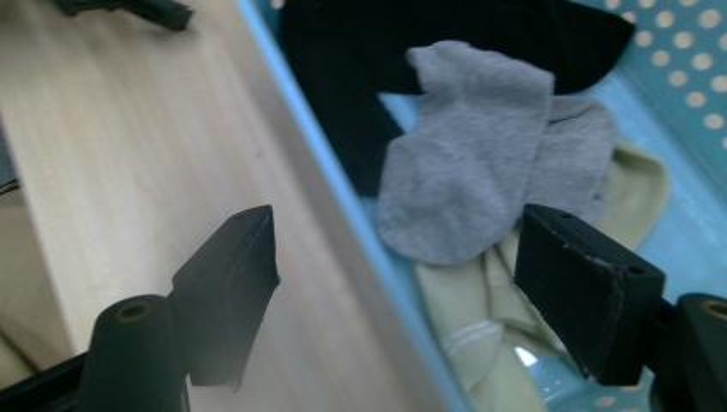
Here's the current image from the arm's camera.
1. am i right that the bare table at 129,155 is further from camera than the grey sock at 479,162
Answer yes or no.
yes
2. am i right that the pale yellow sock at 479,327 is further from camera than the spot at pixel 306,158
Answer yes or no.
no
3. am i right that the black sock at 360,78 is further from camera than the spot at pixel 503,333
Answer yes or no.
yes
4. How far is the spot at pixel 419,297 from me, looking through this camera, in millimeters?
200 millimeters
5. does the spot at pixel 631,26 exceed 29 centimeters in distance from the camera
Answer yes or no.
no
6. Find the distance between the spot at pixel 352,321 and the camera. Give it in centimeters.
21.3 centimeters
